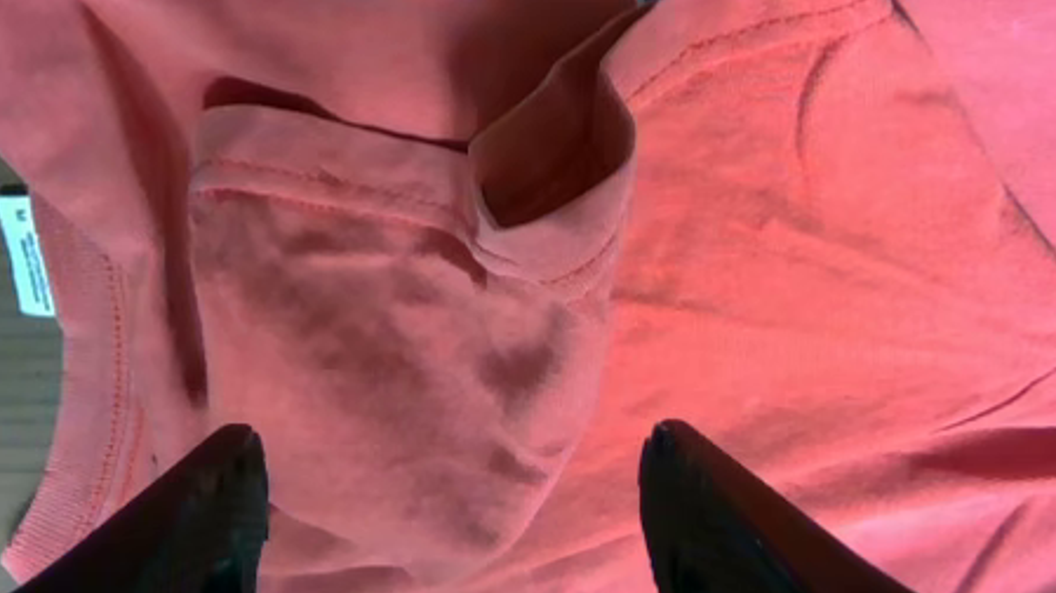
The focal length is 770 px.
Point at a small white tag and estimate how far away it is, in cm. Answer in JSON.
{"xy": [12, 205], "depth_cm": 18.0}
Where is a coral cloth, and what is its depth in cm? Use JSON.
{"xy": [478, 215], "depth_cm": 16.1}
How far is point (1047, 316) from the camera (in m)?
0.195
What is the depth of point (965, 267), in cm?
18.9
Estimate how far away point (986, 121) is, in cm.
17.8
